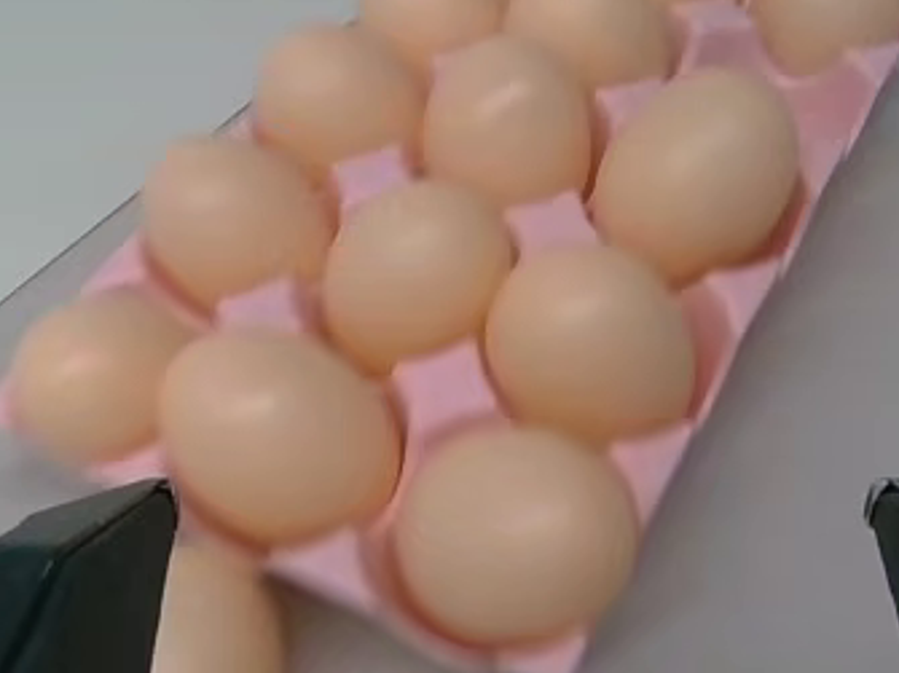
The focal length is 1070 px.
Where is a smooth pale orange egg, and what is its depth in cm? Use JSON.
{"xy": [92, 360], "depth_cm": 19.7}
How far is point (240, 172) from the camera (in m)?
0.222
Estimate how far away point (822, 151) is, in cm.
23.2
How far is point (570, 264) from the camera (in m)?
0.194
